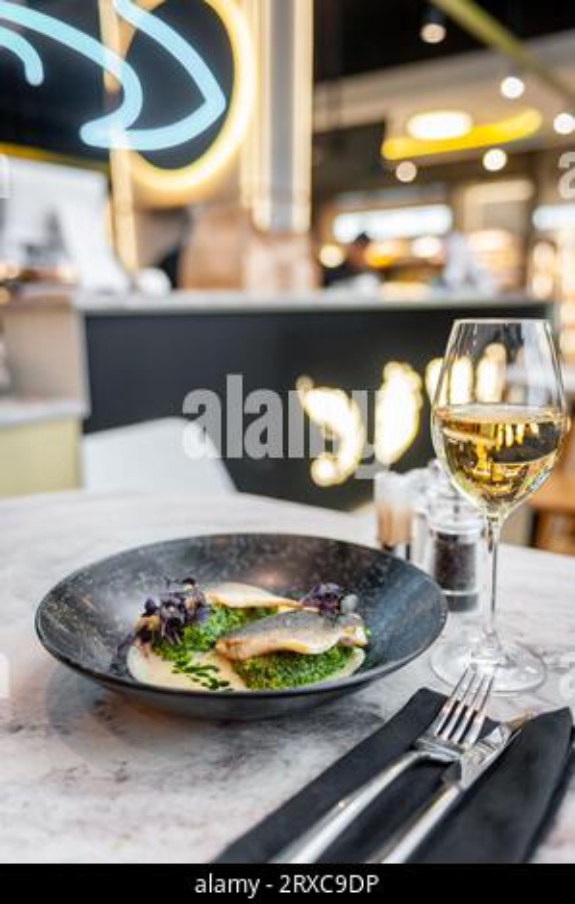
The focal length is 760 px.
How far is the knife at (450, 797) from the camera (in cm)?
48.8
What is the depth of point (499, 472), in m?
0.711
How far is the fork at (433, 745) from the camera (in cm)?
53.0
